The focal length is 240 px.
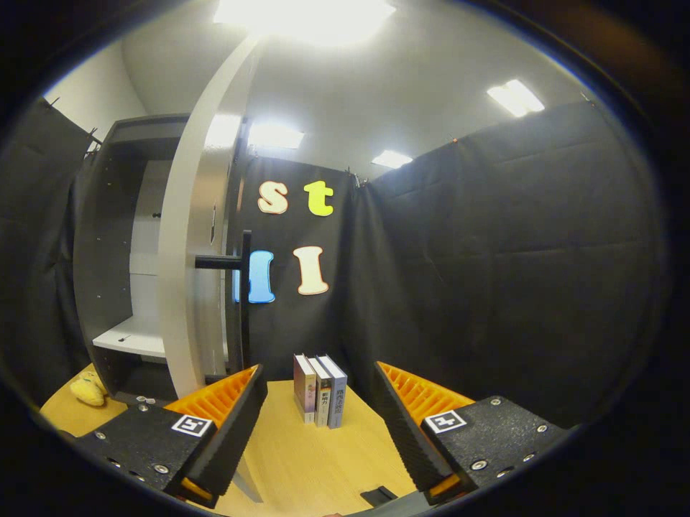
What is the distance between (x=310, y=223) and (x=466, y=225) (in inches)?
34.00

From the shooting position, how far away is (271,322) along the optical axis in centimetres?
107.0

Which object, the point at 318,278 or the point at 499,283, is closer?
the point at 499,283

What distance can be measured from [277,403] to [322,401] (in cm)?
25.1

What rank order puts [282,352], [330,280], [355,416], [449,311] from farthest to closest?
[330,280], [282,352], [449,311], [355,416]

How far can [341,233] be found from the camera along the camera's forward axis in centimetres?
140.2

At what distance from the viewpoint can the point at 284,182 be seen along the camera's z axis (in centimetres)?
133.5

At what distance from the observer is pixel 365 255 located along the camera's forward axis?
4.209ft

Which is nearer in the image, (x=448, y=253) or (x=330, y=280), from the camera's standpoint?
(x=448, y=253)

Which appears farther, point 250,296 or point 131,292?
point 250,296

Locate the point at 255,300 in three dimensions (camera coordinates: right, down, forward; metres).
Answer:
(-0.444, 0.239, 1.069)

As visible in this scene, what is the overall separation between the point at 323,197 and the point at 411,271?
0.785 meters

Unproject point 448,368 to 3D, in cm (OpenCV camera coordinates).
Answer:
(42.6, 48.2, 74.6)

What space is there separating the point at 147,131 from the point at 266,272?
931 mm

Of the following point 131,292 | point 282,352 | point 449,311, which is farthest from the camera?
point 282,352

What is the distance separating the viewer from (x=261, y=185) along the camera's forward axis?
4.110ft

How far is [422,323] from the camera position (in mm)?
913

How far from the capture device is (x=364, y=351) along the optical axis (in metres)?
1.086

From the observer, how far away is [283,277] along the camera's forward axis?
1.169 meters

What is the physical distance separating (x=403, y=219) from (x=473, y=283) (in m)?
0.524

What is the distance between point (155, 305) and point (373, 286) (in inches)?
39.59

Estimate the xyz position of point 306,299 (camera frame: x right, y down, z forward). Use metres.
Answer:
(-0.201, 0.249, 1.186)

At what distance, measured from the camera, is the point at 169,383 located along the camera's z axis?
42.7 cm
